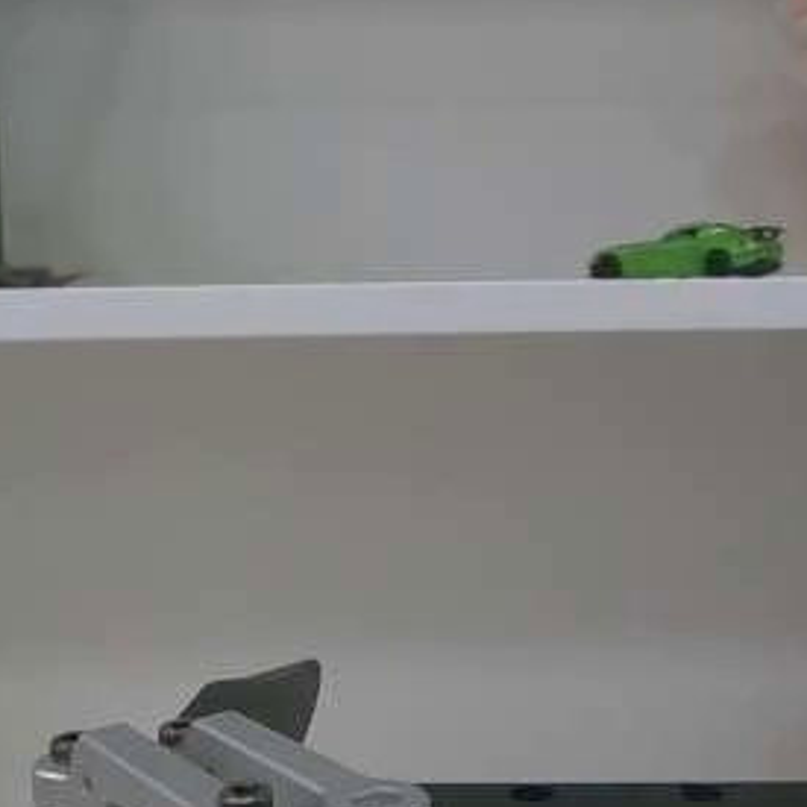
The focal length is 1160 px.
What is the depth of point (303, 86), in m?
0.628
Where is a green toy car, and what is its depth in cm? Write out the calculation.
Location: (694, 253)
Opposite edges: (603, 250), (782, 250)
Apparent span = 782 − 603 = 179 px
True span ≈ 7.4 cm
Depth = focal length × true span ÷ apparent span = 1160 × 7.4 ÷ 179 = 48.0 cm
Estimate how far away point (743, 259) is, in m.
0.457
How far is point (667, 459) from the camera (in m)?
0.653
